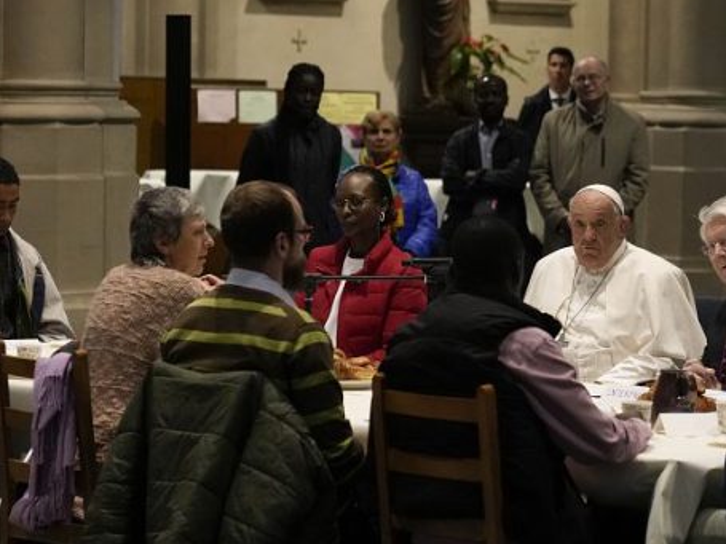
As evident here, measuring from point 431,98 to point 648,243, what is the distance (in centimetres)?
248

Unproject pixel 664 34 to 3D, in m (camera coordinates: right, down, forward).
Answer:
(1.62, -1.28, 13.82)

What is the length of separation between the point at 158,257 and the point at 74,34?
3887 mm

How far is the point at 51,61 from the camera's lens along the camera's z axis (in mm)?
10579

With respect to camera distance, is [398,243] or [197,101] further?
[197,101]

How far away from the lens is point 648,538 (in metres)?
5.84

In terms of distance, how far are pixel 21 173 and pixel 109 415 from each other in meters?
4.04

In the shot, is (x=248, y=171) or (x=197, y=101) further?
(x=197, y=101)

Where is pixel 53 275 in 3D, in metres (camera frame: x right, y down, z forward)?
(-1.26, 0.01, 10.56)

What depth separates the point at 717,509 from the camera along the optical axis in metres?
5.87

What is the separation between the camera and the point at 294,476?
230 inches

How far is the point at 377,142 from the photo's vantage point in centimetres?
1035

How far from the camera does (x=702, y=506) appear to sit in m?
5.92

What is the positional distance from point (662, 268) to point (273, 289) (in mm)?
1810

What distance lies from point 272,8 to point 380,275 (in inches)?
306

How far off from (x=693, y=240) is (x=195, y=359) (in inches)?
295

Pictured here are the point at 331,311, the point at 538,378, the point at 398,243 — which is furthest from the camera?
the point at 398,243

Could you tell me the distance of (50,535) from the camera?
21.8 ft

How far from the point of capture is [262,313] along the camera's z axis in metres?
6.02

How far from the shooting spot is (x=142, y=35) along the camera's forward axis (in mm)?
14785

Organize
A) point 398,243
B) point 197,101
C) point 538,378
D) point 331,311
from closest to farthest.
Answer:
point 538,378, point 331,311, point 398,243, point 197,101

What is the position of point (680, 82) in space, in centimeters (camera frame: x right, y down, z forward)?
(164, -98, 1328)

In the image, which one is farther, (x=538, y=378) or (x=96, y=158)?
(x=96, y=158)
